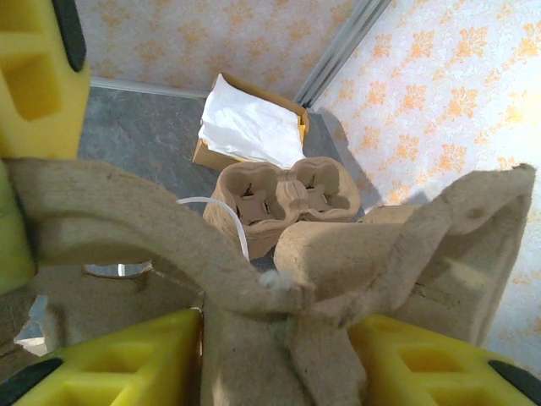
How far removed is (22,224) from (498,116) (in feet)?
1.999

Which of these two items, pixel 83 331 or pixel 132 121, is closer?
pixel 83 331

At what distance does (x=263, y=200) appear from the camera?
0.484m

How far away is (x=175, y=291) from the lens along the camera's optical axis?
9.6cm

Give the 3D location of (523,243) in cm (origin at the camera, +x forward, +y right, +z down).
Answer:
(48.1, 36.7, 6.3)

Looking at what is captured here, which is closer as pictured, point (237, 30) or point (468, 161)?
point (468, 161)

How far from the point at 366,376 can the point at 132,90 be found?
0.668 metres

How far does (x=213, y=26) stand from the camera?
2.087 ft

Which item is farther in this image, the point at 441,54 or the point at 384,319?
the point at 441,54

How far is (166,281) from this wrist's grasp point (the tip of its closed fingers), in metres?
0.034

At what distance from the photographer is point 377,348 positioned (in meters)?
0.068

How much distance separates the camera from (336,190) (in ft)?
1.703

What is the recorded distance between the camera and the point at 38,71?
56 millimetres

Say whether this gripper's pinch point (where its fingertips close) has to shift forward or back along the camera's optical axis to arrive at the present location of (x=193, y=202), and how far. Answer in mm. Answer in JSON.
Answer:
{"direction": "forward", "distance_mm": 459}

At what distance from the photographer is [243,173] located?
452mm

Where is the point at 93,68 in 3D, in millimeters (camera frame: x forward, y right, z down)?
(641, -353, -257)

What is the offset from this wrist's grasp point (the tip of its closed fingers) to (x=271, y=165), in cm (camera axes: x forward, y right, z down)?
(37.5, -0.3, -8.4)

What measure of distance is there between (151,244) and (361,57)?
0.784 m

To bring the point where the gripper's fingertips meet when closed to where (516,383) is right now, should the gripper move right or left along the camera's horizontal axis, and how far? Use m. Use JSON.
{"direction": "right", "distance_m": 0.042}

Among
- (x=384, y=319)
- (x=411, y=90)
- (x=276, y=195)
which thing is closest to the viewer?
(x=384, y=319)

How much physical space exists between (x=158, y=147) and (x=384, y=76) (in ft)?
1.554

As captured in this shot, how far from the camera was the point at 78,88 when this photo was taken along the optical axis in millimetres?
65

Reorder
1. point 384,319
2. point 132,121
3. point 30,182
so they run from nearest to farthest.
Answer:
point 30,182 < point 384,319 < point 132,121

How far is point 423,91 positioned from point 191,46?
0.459 meters

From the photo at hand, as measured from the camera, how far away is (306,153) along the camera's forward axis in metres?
0.747

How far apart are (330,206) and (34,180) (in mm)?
475

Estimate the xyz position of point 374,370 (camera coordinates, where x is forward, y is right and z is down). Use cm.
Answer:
(6.6, 2.0, 3.4)
